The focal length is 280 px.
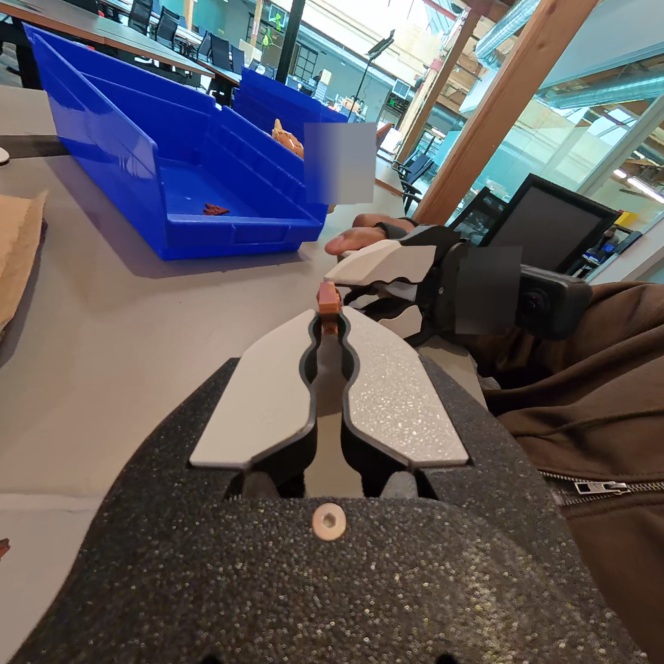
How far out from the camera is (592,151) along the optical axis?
288.3 centimetres

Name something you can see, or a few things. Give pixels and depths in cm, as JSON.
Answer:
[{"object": "blue bin", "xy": [230, 201], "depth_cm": 42.9}]

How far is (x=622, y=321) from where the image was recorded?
1.036 feet

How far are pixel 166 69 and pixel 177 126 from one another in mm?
2672

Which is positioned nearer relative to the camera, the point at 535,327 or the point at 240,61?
the point at 535,327

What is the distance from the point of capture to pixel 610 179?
3.433 meters

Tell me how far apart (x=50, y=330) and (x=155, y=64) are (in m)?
2.950

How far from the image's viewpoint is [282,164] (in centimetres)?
39.0

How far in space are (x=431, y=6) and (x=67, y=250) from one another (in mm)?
7145

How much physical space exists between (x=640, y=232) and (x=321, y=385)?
2.556 meters

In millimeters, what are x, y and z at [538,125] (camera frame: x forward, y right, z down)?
(3647, 2701, -2710)

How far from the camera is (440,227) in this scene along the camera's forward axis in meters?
0.200

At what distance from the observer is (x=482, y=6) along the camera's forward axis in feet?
13.697

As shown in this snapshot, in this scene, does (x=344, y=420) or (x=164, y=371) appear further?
(x=164, y=371)

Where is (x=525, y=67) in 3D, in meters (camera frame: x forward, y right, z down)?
(1.265, 0.880, -1.202)

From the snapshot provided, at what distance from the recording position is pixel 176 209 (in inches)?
13.56

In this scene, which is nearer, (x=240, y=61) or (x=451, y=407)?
(x=451, y=407)

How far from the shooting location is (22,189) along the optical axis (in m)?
0.260
